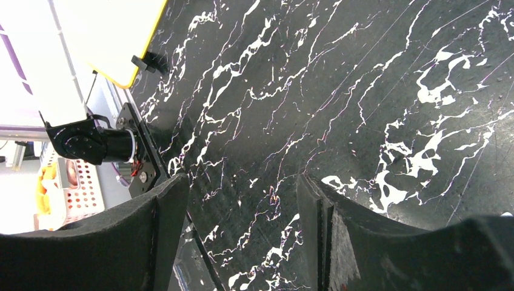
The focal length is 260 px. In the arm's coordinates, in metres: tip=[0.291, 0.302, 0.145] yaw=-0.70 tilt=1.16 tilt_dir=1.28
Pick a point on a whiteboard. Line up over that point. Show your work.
Whiteboard: at (108, 25)
Going straight down, the gripper lands at: (336, 178)
Error right in the image ~ -0.363 m
Error up in the image ~ 0.262 m
Image right, in the arm's axes = (cos(yaw), sin(yaw)) = (cos(-0.70), sin(-0.70)) = (0.765, -0.644)
Image up, in the arm's axes = (-sin(yaw), cos(yaw)) = (0.644, 0.765)
Move = error right * image right + error up * image up = -0.363 * (0.765, -0.644) + 0.262 * (0.644, 0.765) = (-0.109, 0.434) m
New position = tip + move = (0.291, 0.302) + (-0.109, 0.434) = (0.182, 0.736) m
Length of the move = sqrt((-0.109)**2 + 0.434**2) = 0.447 m
Lined up already (within 0.02 m)? 0.447 >= 0.02, so no
